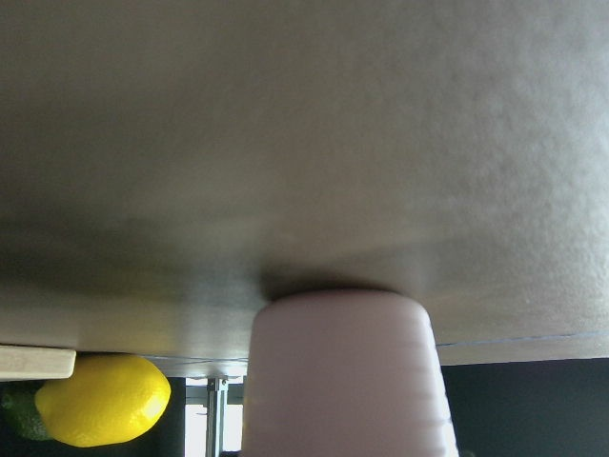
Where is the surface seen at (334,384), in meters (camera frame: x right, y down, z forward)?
(0.008, 0.040, 0.112)

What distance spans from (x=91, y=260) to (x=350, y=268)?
5.8cm

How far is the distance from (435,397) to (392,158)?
8.8 centimetres

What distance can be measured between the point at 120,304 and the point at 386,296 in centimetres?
8.3

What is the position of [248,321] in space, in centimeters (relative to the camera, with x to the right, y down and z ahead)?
(-2.4, 3.9, 18.5)

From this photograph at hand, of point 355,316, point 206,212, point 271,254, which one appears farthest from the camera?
point 355,316

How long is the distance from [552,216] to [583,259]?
0.122ft

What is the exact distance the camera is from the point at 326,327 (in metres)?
0.119

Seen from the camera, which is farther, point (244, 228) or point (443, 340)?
point (443, 340)

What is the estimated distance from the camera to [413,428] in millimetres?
109

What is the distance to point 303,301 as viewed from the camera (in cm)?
12.6

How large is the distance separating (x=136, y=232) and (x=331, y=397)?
0.064 m

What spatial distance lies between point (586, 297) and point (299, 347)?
10.5 cm

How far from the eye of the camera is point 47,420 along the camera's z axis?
10.88 inches

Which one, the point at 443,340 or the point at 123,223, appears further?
the point at 443,340

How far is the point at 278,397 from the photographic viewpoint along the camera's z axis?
0.116 meters

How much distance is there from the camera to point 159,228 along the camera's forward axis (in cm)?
7.6

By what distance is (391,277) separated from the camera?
116 millimetres

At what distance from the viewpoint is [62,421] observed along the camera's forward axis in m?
0.275

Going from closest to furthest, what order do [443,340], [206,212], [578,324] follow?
[206,212] < [578,324] < [443,340]

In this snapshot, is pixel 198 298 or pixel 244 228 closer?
pixel 244 228

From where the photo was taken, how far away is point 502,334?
0.874 ft

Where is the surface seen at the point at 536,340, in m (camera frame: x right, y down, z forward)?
(0.162, 0.078, 0.307)
